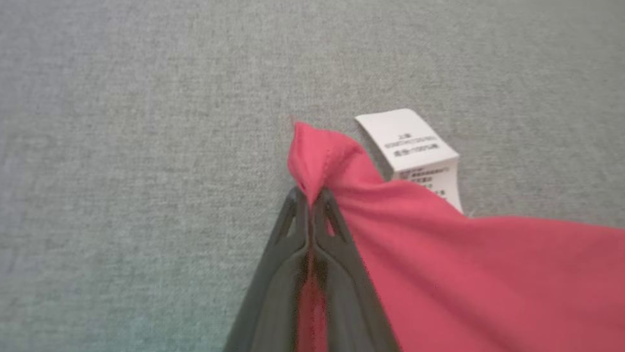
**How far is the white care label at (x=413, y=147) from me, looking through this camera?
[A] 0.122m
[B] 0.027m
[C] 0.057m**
A

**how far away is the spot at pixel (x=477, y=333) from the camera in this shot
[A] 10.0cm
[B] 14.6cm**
A

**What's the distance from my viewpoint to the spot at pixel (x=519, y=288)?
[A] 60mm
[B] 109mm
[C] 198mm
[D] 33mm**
B

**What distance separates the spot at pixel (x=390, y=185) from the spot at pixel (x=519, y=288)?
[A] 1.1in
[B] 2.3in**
B

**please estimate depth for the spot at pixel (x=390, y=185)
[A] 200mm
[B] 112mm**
B

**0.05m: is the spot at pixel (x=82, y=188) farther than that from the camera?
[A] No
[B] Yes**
B

